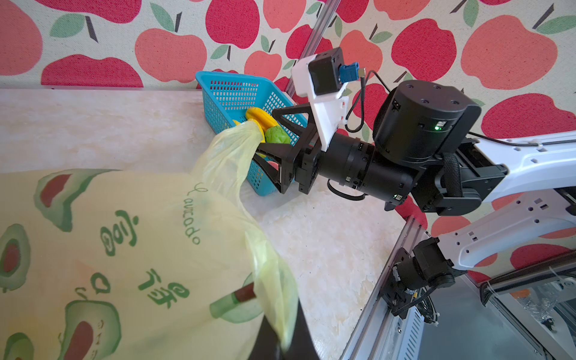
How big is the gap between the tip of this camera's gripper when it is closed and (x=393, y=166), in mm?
165

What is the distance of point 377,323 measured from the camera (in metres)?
0.42

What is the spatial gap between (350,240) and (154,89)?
0.67 m

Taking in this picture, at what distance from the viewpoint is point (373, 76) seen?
2.381 ft

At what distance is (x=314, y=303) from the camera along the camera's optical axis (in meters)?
0.38

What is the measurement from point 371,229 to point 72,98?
0.78 meters

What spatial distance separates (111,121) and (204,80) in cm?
21.4

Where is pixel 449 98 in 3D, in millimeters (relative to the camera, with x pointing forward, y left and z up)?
(166, -136, 60)

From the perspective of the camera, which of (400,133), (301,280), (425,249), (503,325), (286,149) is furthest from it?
(503,325)

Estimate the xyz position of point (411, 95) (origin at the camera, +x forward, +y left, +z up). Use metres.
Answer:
(0.170, -0.107, 0.064)

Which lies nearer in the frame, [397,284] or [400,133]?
[400,133]

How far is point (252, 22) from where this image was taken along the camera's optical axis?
24.90 inches

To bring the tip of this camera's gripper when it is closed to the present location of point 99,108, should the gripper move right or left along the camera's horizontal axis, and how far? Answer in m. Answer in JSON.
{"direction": "left", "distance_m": 0.390}

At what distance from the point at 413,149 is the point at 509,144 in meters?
0.16

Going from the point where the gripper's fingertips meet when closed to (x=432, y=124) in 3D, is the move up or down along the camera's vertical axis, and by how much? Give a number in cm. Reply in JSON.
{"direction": "up", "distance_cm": 8.9}

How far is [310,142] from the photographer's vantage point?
9.46 inches

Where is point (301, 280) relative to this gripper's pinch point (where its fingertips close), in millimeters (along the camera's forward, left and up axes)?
(303, -34, -142)

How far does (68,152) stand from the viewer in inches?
13.59

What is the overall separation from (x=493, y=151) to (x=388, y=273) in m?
0.39

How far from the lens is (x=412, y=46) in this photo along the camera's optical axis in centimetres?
63.2

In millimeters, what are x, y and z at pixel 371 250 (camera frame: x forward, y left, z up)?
(546, -237, -186)

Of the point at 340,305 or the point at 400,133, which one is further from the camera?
the point at 340,305

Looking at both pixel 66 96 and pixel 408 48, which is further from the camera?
pixel 408 48

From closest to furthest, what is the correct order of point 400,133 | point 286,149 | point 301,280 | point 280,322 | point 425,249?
point 280,322
point 400,133
point 286,149
point 301,280
point 425,249

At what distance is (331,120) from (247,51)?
635mm

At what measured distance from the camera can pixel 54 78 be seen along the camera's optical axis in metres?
0.43

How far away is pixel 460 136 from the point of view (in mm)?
167
